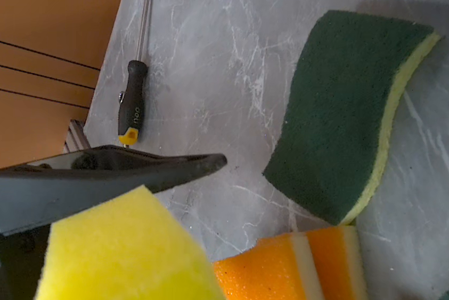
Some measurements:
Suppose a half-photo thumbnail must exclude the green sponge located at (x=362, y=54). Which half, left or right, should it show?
left

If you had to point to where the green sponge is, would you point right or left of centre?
right

